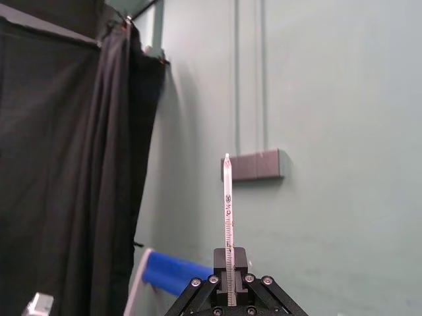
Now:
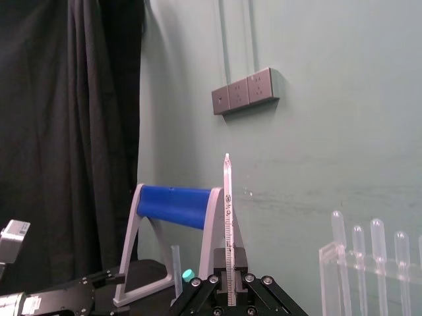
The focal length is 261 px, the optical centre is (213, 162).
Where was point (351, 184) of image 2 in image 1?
[349, 270]
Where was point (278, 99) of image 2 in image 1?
[283, 177]
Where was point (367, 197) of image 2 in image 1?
[365, 286]
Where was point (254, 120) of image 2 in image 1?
[259, 192]
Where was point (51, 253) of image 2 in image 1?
hidden
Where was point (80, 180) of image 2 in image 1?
[82, 228]
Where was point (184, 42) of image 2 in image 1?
[199, 109]
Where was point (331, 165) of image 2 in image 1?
[331, 249]
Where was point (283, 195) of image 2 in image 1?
[282, 270]
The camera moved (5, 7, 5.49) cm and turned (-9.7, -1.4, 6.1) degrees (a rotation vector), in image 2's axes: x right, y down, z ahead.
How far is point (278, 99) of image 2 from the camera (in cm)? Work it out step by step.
Same point in image 1: (283, 177)
Lens distortion: small
Corrected for the turn = (283, 177) rotated by (9.7, 1.4, -6.1) degrees = (289, 125)
Shift in y = 125 − 99 = 26 px
Pixels from centre = 125 − 162 = -37 px
Depth = (focal length × move down − pixels from centre × move ahead) ÷ shift = (261 × 7 − (-37) × 5.49) ÷ 26 = (1827 − (-203.13)) ÷ 26 = 2030.13 ÷ 26 = 78.1 cm
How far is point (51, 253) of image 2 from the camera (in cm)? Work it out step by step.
Same point in image 1: hidden, so can't triangulate
Depth by eye ≈ 108.2 cm
